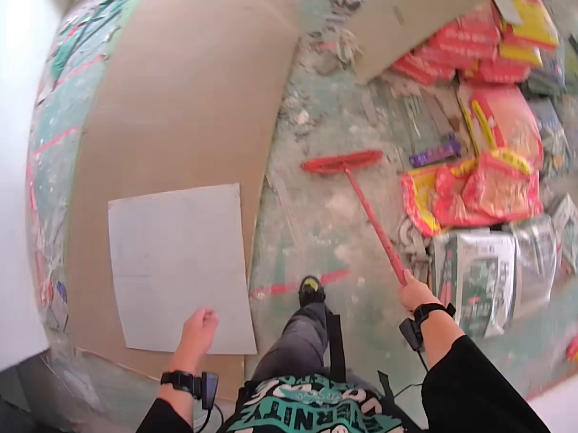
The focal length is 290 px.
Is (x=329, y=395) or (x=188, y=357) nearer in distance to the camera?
(x=329, y=395)

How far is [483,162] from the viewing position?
111.7cm

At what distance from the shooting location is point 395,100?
1.372 metres

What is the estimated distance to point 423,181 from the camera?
1246 millimetres

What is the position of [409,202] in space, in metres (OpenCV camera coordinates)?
(0.532, -0.066, 1.234)

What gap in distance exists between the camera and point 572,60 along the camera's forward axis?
107.6 centimetres

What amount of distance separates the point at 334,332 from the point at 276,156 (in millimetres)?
933

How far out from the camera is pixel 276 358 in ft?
2.201

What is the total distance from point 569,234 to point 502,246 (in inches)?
27.51

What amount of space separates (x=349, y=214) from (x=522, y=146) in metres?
0.953

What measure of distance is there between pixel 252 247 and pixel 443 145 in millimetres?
1055

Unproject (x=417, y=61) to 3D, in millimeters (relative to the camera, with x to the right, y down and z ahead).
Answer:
(557, -738, 1136)

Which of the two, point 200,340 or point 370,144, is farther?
point 370,144

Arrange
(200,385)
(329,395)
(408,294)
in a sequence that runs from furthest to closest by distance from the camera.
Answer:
(408,294) → (200,385) → (329,395)

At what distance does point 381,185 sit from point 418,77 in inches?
24.57

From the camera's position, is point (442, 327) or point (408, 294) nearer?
point (442, 327)

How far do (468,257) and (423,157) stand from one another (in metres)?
0.537

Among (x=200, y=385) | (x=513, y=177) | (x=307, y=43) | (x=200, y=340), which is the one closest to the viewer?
(x=200, y=385)

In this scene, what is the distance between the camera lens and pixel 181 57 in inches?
57.99

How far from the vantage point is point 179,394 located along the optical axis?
15.50 inches

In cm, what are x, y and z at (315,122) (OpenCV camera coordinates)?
(11.5, -46.0, 138.6)

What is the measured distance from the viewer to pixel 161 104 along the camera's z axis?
1463 mm

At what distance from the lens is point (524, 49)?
2.846 ft
